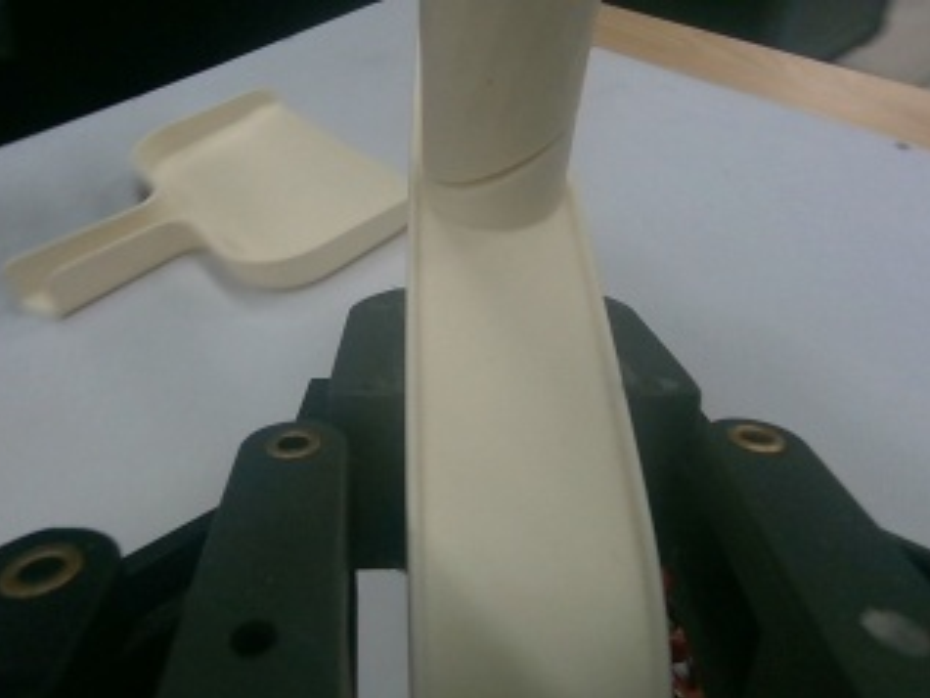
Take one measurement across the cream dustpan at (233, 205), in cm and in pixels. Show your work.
Real size ≈ 18.1 cm
Edge pixels: (16, 292), (360, 155)
Size in pixels = √((360 − 16)² + (292 − 155)²) = 370 px
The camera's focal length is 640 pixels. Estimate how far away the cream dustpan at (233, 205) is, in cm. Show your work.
Depth = focal length × real size / size in pixels = 640 × 18.1 / 370 = 31.3 cm
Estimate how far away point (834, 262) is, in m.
0.253
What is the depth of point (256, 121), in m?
0.394
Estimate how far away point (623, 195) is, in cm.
30.1
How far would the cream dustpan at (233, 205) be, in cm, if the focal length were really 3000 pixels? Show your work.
Depth = focal length × real size / size in pixels = 3000 × 18.1 / 370 = 146.8 cm
